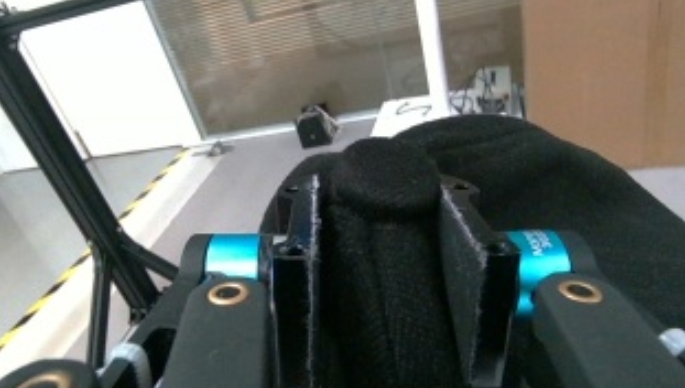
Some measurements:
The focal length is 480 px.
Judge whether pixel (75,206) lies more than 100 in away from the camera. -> No
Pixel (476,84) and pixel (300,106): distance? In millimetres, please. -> ~993 mm
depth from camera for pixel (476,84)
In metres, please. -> I'd estimate 2.233 m.
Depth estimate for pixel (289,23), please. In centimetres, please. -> 246.2 cm from the camera.
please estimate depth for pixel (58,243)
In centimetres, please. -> Its depth is about 239.1 cm.
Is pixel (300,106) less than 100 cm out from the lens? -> No
